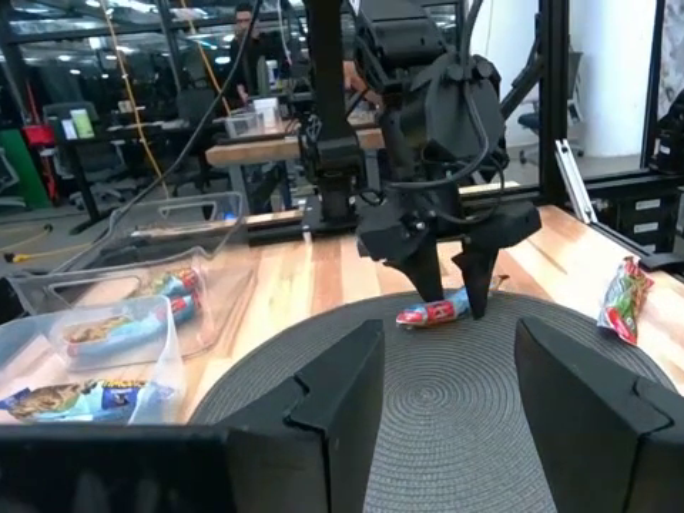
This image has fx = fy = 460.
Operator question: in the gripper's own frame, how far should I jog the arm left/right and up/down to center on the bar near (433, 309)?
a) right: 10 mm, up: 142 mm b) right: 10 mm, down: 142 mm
b)
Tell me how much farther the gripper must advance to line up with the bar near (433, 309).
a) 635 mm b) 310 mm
b)
